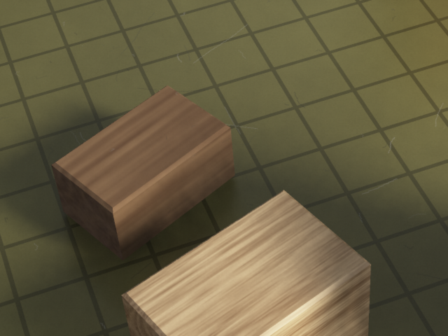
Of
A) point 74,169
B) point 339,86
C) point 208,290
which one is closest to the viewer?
point 208,290

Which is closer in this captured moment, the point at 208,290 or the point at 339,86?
the point at 208,290

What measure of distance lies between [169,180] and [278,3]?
0.461 feet

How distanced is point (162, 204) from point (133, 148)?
2.3cm

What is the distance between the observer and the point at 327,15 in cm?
51.6

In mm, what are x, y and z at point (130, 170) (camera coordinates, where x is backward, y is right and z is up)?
(-417, -34, -1)

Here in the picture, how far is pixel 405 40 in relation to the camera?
1.643ft

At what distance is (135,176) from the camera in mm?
415

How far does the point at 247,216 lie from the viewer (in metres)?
0.372

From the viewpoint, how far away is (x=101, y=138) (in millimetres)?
430

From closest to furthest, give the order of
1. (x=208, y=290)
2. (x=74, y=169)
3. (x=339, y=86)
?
(x=208, y=290) < (x=74, y=169) < (x=339, y=86)

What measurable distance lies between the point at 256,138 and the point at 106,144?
0.069m

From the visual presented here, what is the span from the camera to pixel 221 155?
0.436 meters

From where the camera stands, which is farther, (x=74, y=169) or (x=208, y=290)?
(x=74, y=169)

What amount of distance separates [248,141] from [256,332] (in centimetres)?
13.8

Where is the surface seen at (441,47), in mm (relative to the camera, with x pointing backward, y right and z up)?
(-496, 95, 53)

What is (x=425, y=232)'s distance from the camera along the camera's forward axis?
16.73 inches

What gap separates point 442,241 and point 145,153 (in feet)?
0.378

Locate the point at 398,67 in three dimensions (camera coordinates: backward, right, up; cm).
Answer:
(-48.9, 7.5, 4.3)

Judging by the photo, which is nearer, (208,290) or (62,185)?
(208,290)

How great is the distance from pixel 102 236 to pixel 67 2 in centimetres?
15.4

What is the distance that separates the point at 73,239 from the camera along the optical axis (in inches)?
17.11

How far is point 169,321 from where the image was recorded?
345 millimetres
